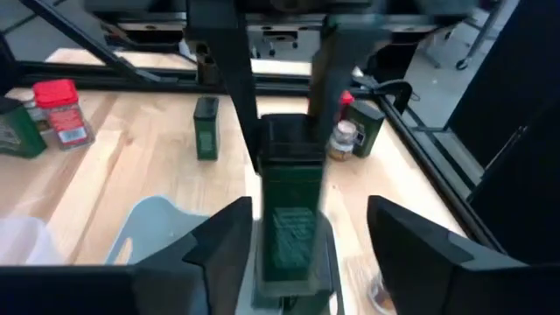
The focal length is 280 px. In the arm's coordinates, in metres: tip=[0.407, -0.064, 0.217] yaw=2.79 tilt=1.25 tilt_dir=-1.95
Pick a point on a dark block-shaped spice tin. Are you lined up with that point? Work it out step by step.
Dark block-shaped spice tin: at (290, 206)
Going straight down, the gripper lands at: (291, 286)
Gap right in the picture ≈ -0.006 m
Gap up in the picture ≈ 0.015 m
Picture right, in the arm's axes = (cos(yaw), sin(yaw)) = (cos(2.79), sin(2.79)) = (-0.939, 0.344)
Picture up, in the arm's axes = (-sin(yaw), cos(yaw)) = (-0.344, -0.939)
Move = gap right × picture right + gap up × picture up = -0.006 × (-0.939, 0.344) + 0.015 × (-0.344, -0.939) = (0.000, -0.016) m
Goal = tip + move = (0.407, -0.064) + (0.000, -0.016) = (0.407, -0.080) m
Distance to move = √(0.000² + (-0.016)²) = 0.016 m
Lined up (within 0.02 m)? 0.016 < 0.02, so yes
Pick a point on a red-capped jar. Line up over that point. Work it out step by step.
Red-capped jar: at (59, 109)
Going straight down, the gripper lands at: (291, 286)
Gap right in the picture ≈ -0.303 m
Gap up in the picture ≈ 0.263 m
Picture right, in the arm's axes = (cos(yaw), sin(yaw)) = (cos(2.79), sin(2.79)) = (-0.939, 0.344)
Picture up, in the arm's axes = (-sin(yaw), cos(yaw)) = (-0.344, -0.939)
Move = gap right × picture right + gap up × picture up = -0.303 × (-0.939, 0.344) + 0.263 × (-0.344, -0.939) = (0.194, -0.351) m
Goal = tip + move = (0.407, -0.064) + (0.194, -0.351) = (0.601, -0.415) m
Distance to move = √(0.194² + (-0.351)²) = 0.401 m
Lined up before moving (within 0.02 m)? 0.401 ≥ 0.02, so no
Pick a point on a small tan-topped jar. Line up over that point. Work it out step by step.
Small tan-topped jar: at (343, 140)
Going straight down, the gripper lands at: (291, 286)
Gap right in the picture ≈ 0.101 m
Gap up in the picture ≈ 0.294 m
Picture right, in the arm's axes = (cos(yaw), sin(yaw)) = (cos(2.79), sin(2.79)) = (-0.939, 0.344)
Picture up, in the arm's axes = (-sin(yaw), cos(yaw)) = (-0.344, -0.939)
Move = gap right × picture right + gap up × picture up = 0.101 × (-0.939, 0.344) + 0.294 × (-0.344, -0.939) = (-0.196, -0.241) m
Goal = tip + move = (0.407, -0.064) + (-0.196, -0.241) = (0.211, -0.305) m
Distance to move = √((-0.196)² + (-0.241)²) = 0.311 m
Lined up before moving (within 0.02 m)? 0.311 ≥ 0.02, so no
